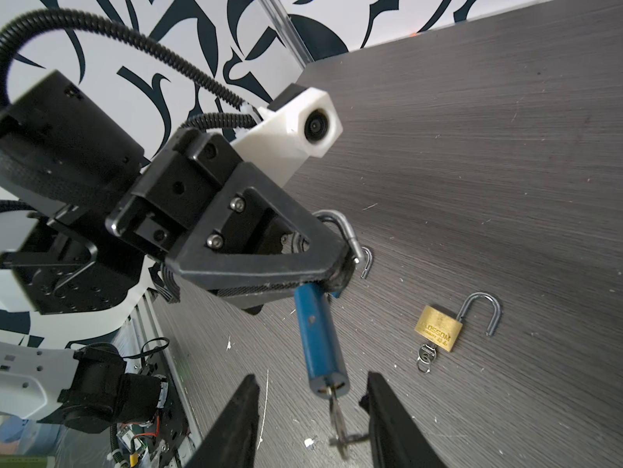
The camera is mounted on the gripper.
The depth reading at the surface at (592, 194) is 0.227 metres.
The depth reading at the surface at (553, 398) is 0.185 metres.
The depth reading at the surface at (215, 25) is 0.628 metres.
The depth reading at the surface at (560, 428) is 0.176 metres.
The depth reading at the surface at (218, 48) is 0.645 metres.
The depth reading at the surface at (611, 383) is 0.173 metres.
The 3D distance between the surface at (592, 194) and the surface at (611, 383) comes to 0.144 metres.
